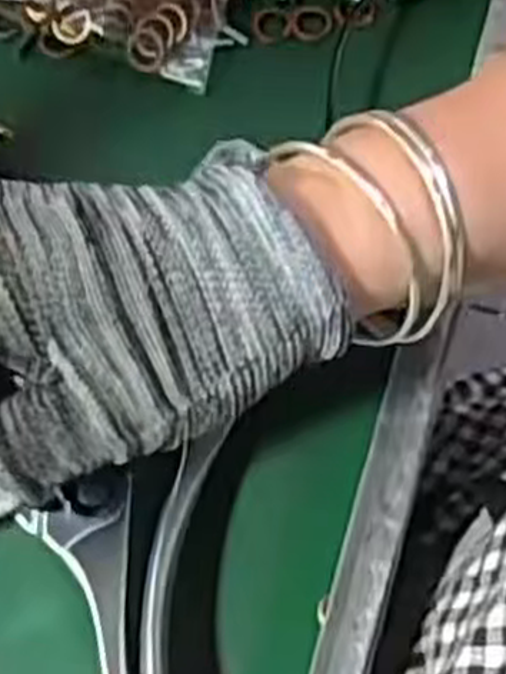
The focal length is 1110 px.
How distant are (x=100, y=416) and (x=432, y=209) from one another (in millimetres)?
94

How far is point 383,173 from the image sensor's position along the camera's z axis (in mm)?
280

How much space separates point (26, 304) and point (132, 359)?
0.087ft

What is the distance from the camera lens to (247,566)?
14.18 inches

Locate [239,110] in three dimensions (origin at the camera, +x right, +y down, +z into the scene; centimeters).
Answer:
(-0.6, -8.7, 44.9)

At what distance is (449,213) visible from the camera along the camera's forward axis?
0.916ft

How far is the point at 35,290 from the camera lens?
0.242 meters

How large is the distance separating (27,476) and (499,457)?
257 millimetres

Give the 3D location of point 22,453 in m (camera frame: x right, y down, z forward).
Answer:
(-0.054, 0.027, 0.256)

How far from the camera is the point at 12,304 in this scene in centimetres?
24.2

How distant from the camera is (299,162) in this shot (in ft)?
0.932

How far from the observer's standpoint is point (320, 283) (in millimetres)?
260

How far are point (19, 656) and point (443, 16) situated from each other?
29.8 centimetres

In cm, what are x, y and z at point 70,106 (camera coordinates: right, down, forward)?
(-7.0, -8.8, 43.6)

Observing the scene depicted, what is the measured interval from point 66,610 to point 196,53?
0.716 feet

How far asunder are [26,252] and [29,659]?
0.161m

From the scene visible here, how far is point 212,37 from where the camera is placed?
0.441 m

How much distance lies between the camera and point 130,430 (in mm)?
256
